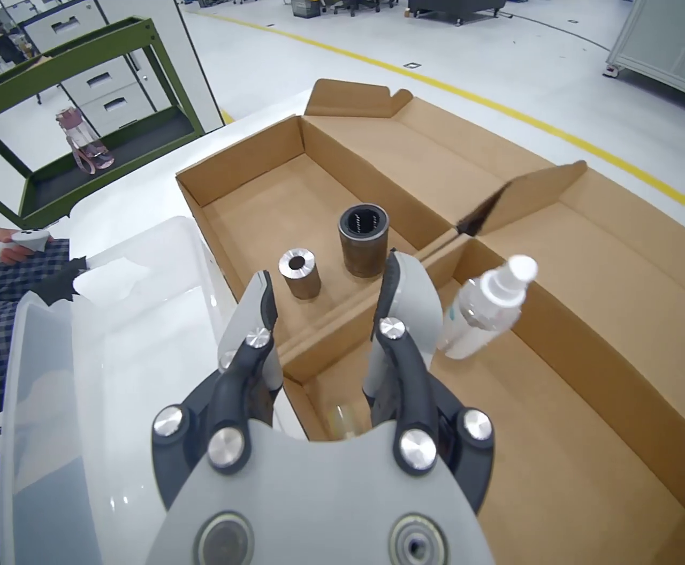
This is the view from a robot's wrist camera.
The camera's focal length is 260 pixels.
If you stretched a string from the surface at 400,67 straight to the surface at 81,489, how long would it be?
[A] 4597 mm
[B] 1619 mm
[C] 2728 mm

[C] 2728 mm

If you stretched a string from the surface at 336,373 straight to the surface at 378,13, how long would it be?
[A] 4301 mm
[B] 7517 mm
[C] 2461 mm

[A] 4301 mm

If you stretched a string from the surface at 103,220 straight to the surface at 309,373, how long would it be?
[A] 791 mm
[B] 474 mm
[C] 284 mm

[B] 474 mm

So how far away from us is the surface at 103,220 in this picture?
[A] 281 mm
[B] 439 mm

[B] 439 mm

